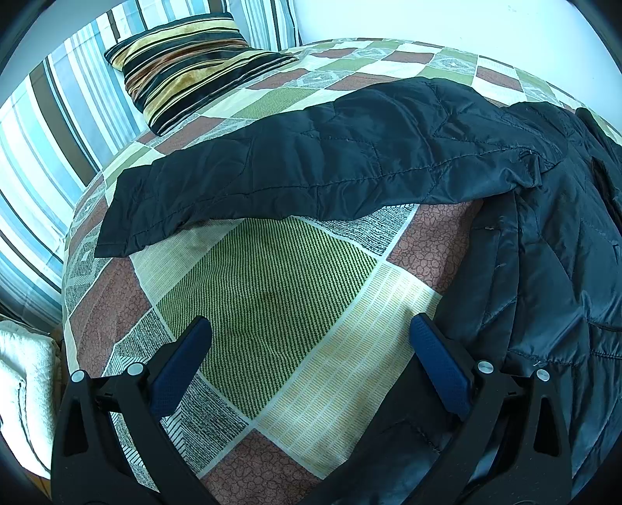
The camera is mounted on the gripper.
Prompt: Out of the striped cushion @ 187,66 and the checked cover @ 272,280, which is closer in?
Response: The checked cover

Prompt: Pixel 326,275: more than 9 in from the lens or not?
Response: No

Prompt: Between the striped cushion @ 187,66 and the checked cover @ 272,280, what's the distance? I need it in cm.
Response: 53.1 cm

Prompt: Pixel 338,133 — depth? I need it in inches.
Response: 6.5 in

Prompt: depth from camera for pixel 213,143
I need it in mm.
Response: 198 mm

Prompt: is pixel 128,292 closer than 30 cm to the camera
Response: Yes

